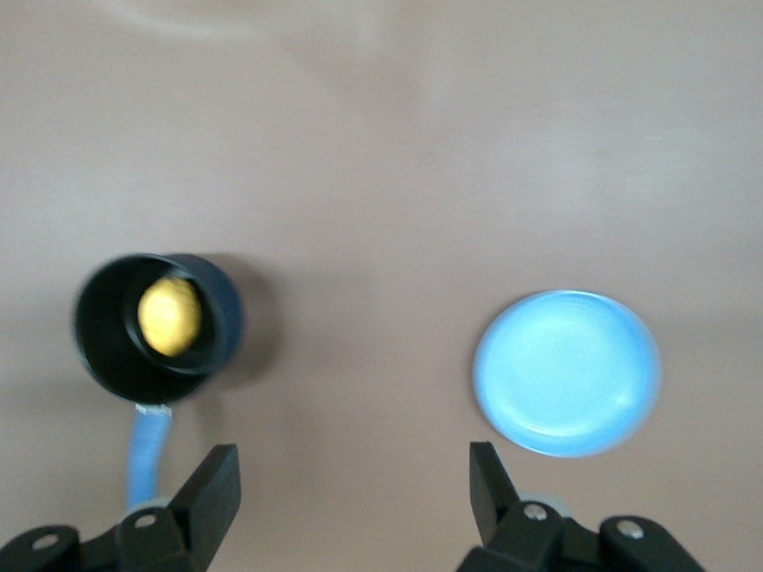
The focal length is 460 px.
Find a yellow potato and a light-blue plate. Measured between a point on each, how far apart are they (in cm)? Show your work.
Yellow potato: at (168, 306), depth: about 52.1 cm
Light-blue plate: at (568, 360), depth: about 54.3 cm
Offset across the image: about 46.6 cm
Depth offset = 54.3 - 52.1 = 2.2 cm
Straight-line distance = sqrt(offset across the image^2 + depth offset^2) = sqrt(46.6^2 + 2.2^2) = 46.7 cm
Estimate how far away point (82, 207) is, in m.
0.573
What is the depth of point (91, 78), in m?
0.550
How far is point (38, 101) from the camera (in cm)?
56.0
